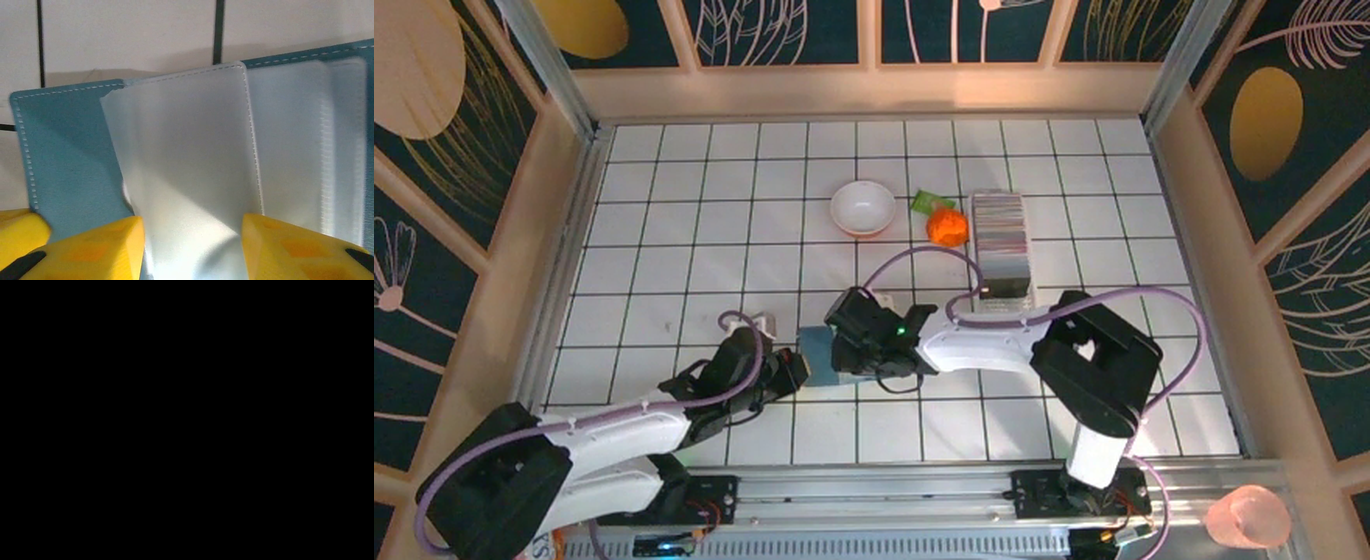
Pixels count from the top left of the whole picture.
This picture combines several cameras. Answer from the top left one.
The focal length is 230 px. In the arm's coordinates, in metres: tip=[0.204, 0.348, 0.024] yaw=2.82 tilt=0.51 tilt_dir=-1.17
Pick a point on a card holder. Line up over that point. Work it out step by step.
Card holder: at (71, 151)
Spot straight below the gripper: (195, 223)
Error right in the image ≈ -0.061 m
Error up in the image ≈ 0.029 m
Image right, in the arm's axes = (cos(yaw), sin(yaw)) = (cos(2.82), sin(2.82)) = (-0.949, 0.316)
Image up, in the arm's axes = (-sin(yaw), cos(yaw)) = (-0.316, -0.949)
Move = error right × image right + error up × image up = -0.061 × (-0.949, 0.316) + 0.029 × (-0.316, -0.949) = (0.049, -0.047) m
Target = tip + move = (0.204, 0.348) + (0.049, -0.047) = (0.253, 0.301) m
Distance to move = √(0.049² + (-0.047)²) = 0.068 m
Lined up to begin with (within 0.02 m)? 0.068 ≥ 0.02, so no
